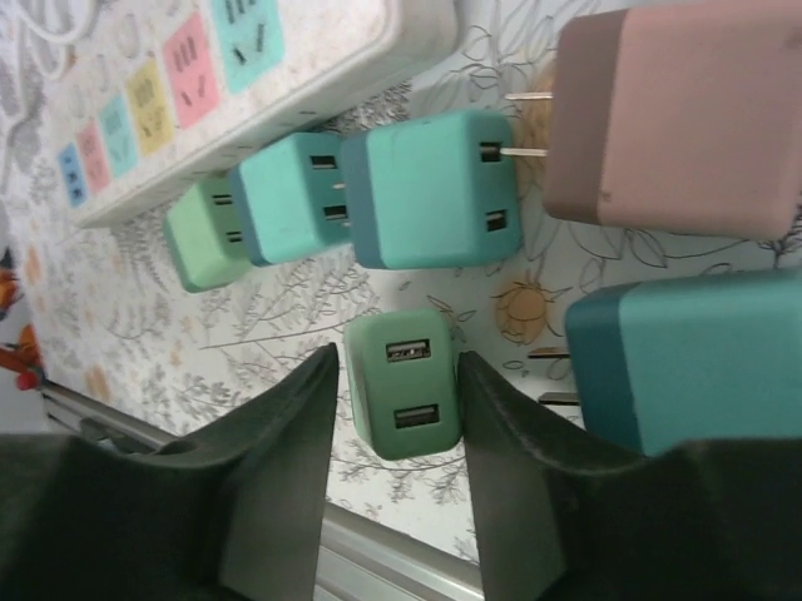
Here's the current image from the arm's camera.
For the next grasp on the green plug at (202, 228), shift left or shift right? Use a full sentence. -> The lateral correction needed for the green plug at (202, 228) is to the left.
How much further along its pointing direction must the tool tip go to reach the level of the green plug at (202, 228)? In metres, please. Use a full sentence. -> To be level with the green plug at (202, 228), the gripper must still advance 0.080 m.
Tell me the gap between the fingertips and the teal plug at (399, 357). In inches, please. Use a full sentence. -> The distance separating the teal plug at (399, 357) from the fingertips is 0.7 in.
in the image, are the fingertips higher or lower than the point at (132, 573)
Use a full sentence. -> The fingertips are higher in the image.
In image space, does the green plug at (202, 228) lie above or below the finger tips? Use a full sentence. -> In the picture, the green plug at (202, 228) is above the finger tips.
